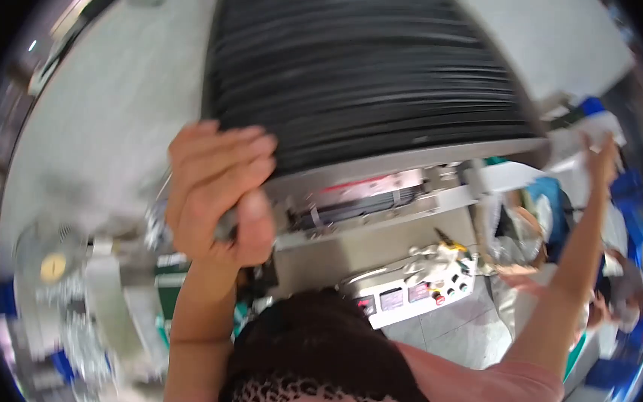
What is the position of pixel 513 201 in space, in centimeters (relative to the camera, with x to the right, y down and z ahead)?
(76.7, -1.4, 69.6)

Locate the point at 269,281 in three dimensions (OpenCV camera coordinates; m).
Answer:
(-0.148, 0.224, 0.610)

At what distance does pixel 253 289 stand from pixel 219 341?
0.378 m

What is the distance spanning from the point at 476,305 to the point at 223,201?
4.724 ft

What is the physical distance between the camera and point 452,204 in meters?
0.565

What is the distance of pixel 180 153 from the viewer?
109mm

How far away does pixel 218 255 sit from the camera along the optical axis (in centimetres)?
13.3

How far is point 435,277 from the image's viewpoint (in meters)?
0.555

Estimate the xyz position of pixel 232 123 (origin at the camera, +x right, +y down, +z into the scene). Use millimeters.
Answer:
(-58, -51, 139)

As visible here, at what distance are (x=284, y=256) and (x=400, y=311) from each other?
389 mm

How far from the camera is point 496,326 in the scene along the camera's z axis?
36.90 inches

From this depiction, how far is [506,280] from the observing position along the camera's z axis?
2.890 ft

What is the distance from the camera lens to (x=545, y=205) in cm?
82.5

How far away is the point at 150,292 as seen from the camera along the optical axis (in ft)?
2.418

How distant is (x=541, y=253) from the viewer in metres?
0.606
